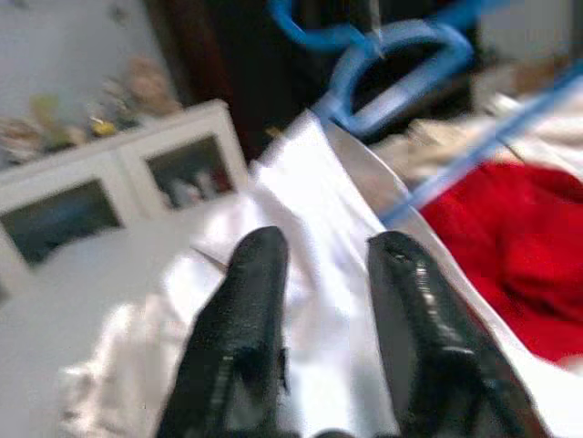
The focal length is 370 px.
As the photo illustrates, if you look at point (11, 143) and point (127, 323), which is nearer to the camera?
point (127, 323)

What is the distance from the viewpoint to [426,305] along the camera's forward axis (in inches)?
2.61

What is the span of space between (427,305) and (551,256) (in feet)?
0.812

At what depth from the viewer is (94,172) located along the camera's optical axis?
0.966m

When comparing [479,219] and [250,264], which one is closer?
[250,264]

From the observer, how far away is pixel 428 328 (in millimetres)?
63

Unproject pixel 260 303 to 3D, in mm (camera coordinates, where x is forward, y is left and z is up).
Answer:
(68, 6, -15)

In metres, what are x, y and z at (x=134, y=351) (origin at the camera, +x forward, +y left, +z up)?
(0.273, 0.120, -0.097)

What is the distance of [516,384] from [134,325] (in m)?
0.298

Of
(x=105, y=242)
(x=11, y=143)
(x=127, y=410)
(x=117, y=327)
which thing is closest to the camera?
(x=127, y=410)

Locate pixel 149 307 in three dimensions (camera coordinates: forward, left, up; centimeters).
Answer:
(31.4, 12.5, -7.4)

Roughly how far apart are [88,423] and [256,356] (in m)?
0.260

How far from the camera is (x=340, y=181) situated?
16.4 centimetres

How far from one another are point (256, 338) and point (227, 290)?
0.013 metres

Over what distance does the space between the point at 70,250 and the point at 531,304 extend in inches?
33.74

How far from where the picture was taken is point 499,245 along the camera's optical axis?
0.931ft

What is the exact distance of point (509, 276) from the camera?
262mm

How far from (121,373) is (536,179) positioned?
1.206 feet

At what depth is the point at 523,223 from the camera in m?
0.286

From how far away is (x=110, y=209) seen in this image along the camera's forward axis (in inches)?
39.87

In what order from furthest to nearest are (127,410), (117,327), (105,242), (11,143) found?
(11,143) > (105,242) > (117,327) > (127,410)

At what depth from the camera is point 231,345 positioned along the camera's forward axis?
0.197 feet

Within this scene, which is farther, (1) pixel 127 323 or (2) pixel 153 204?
(2) pixel 153 204
